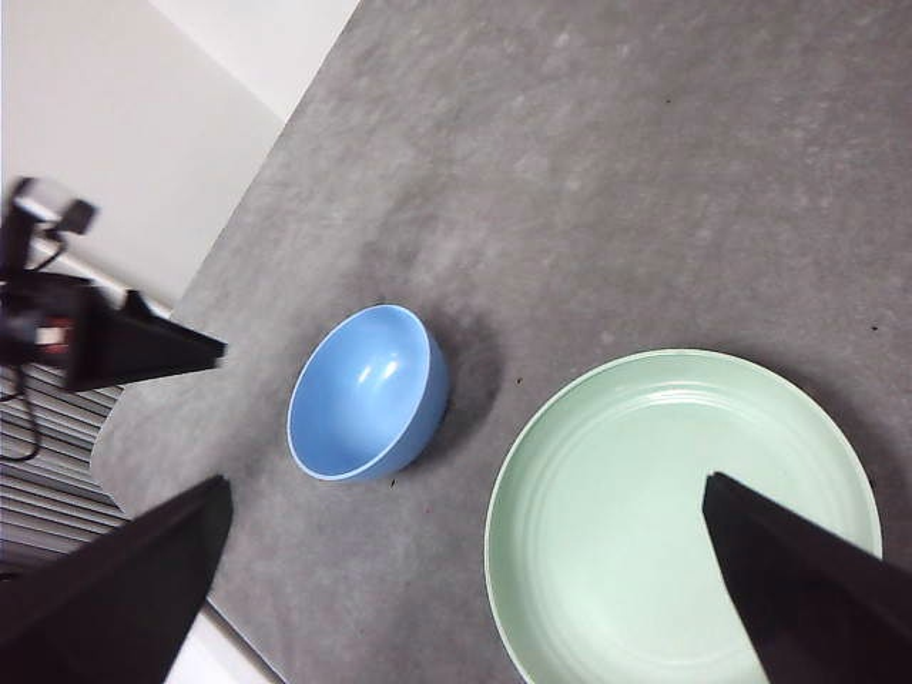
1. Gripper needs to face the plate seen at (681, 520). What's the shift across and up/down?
112 millimeters right and 139 millimeters down.
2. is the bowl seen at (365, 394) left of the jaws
Yes.
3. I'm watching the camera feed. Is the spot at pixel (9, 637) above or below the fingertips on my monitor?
Below.
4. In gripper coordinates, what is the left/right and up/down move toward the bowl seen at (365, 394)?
82 millimeters left and 154 millimeters down.
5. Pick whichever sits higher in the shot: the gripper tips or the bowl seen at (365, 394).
The bowl seen at (365, 394).
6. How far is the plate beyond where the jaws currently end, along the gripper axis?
177 millimeters.
